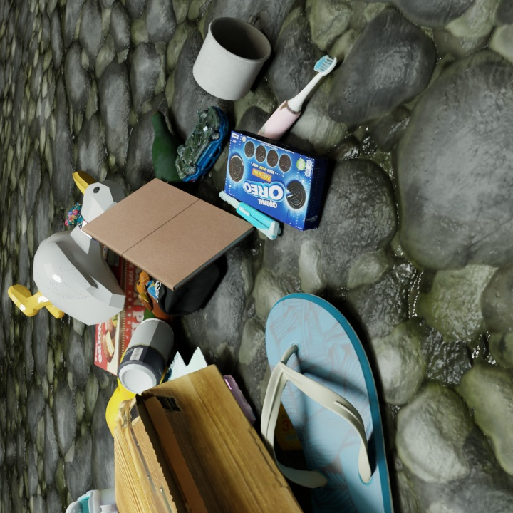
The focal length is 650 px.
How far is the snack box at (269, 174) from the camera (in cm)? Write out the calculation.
Edge pixels: (226, 163), (324, 198)
True size ≈ 12.1 cm
Size in the image = √((324 − 226)² + (198 − 163)²) = 104 px
Depth = focal length × true size / size in the image = 650 × 12.1 / 104 = 75.6 cm
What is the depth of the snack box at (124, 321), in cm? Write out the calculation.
Edge pixels: (129, 263), (111, 374)
True size ≈ 20.5 cm
Size in the image = √((129 − 111)² + (374 − 263)²) = 112 px
Depth = focal length × true size / size in the image = 650 × 20.5 / 112 = 119.0 cm
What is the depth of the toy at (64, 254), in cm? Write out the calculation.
Edge pixels: (83, 171), (83, 323)
True size ≈ 25.8 cm
Size in the image = 323 − 171 = 152 px
Depth = focal length × true size / size in the image = 650 × 25.8 / 152 = 110.3 cm
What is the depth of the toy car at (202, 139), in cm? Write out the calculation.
Edge pixels: (224, 112), (180, 179)
True size ≈ 11.5 cm
Size in the image = √((224 − 180)² + (179 − 112)²) = 80 px
Depth = focal length × true size / size in the image = 650 × 11.5 / 80 = 93.4 cm
